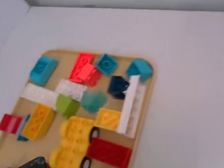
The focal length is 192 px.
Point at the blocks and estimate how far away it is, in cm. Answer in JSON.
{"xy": [109, 153], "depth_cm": 29.2}
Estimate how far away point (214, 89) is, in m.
0.313
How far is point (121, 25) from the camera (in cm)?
41.1
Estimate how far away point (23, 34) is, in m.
0.476
